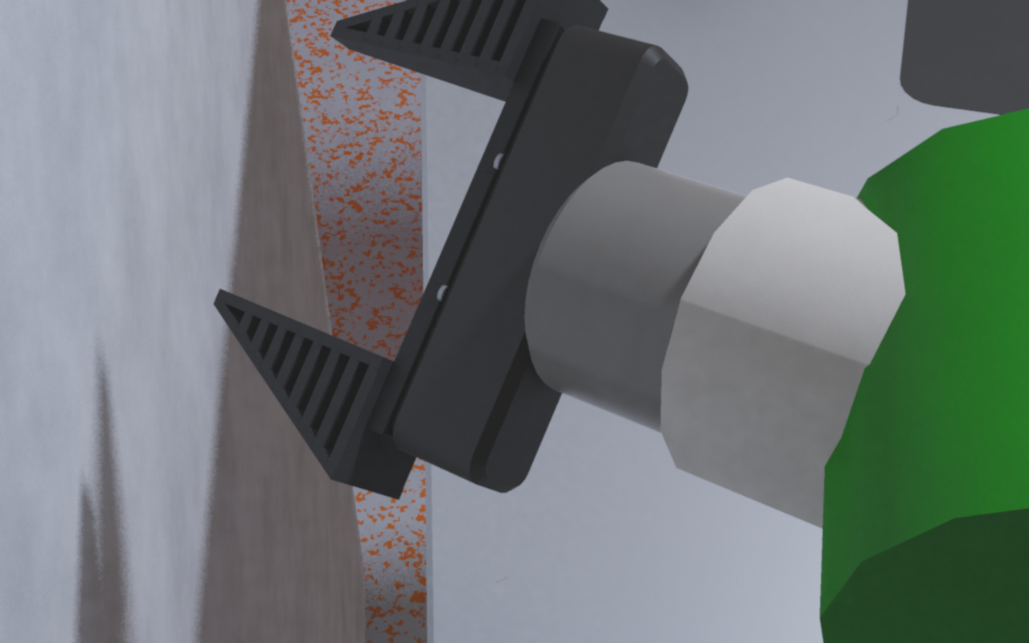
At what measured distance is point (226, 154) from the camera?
74.2 centimetres

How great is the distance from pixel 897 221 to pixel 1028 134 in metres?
0.03

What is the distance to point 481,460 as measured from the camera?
1.195 ft

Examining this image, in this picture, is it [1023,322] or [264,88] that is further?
[264,88]

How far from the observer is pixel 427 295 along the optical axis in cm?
38.3

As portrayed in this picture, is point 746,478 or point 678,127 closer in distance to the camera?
point 746,478

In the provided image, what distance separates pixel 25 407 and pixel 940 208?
222mm

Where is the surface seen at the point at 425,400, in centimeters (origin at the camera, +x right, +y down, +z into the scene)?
(-2.1, 1.8, 37.3)

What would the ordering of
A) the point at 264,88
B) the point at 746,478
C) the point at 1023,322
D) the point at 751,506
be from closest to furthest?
the point at 1023,322, the point at 746,478, the point at 751,506, the point at 264,88

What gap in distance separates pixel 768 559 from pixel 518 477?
13.3 cm

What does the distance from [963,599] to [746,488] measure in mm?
65

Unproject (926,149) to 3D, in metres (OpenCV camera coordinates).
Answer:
(0.083, -0.035, 0.325)

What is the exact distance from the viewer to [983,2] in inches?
26.05

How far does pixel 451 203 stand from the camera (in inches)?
23.02

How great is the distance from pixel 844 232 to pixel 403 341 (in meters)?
0.11

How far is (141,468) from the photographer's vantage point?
0.53 metres

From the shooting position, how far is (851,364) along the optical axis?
0.30 meters

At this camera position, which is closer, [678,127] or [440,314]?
[440,314]

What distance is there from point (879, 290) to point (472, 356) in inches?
4.01

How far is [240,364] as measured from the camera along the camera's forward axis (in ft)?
2.50

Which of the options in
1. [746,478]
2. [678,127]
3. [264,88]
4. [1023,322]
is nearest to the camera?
[1023,322]

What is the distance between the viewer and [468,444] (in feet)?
1.20

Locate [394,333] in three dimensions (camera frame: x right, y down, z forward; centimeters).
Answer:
(-12.9, 1.3, 173.4)
